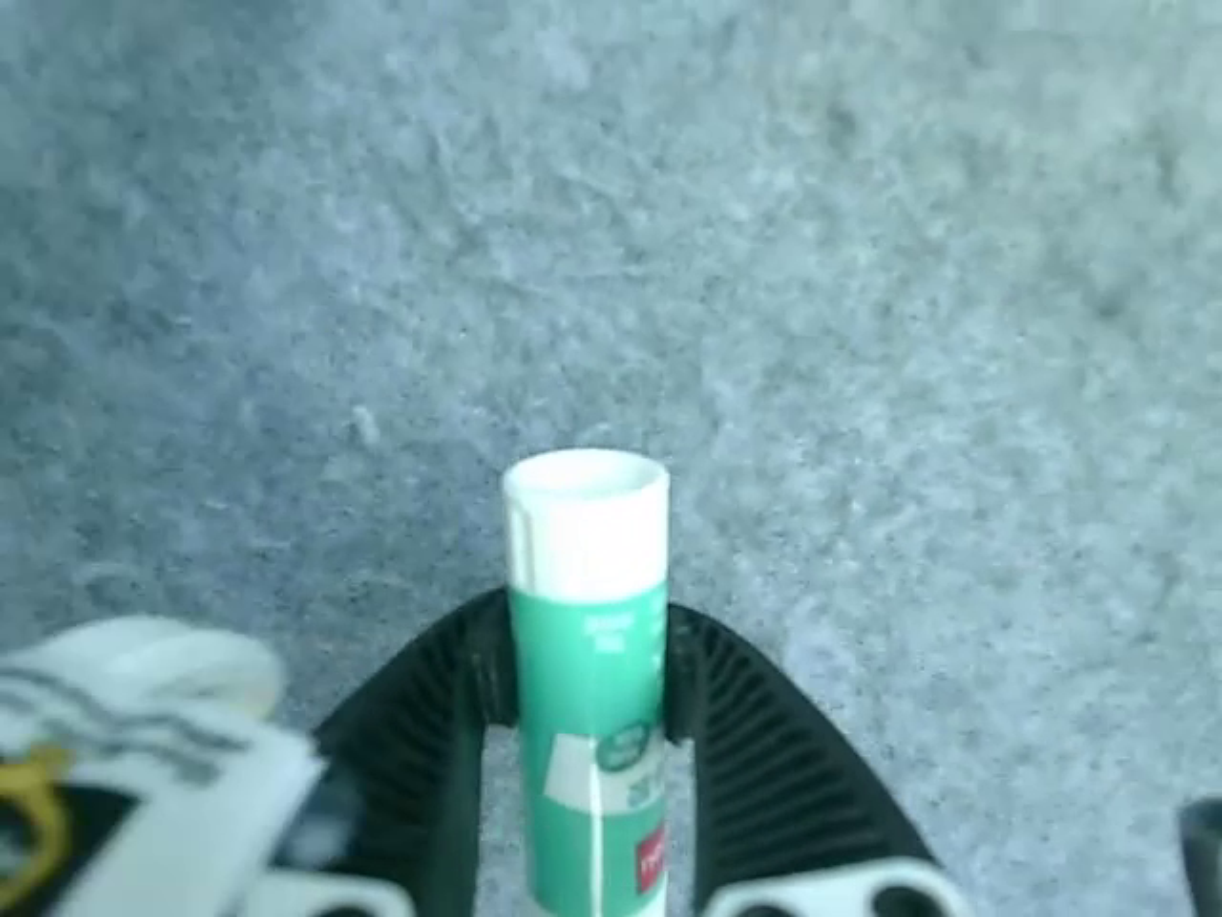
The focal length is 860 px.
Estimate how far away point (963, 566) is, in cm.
16.8
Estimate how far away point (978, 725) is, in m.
0.181
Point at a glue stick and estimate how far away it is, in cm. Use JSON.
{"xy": [587, 554], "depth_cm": 10.7}
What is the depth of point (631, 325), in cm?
15.0
